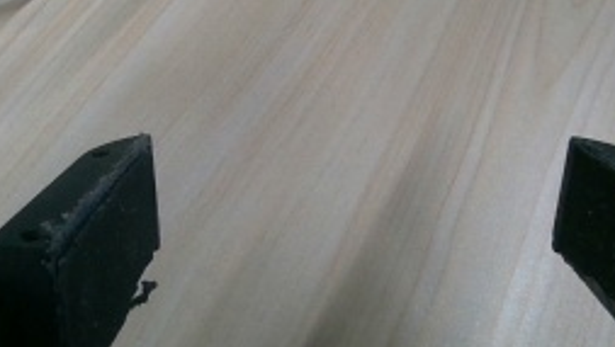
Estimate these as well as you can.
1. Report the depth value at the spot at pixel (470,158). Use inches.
6.2 in
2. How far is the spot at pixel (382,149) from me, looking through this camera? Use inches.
6.1 in
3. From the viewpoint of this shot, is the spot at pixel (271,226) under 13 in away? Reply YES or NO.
YES
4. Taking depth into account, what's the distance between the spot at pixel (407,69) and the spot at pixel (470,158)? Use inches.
1.4 in
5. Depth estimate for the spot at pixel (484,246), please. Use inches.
5.8 in
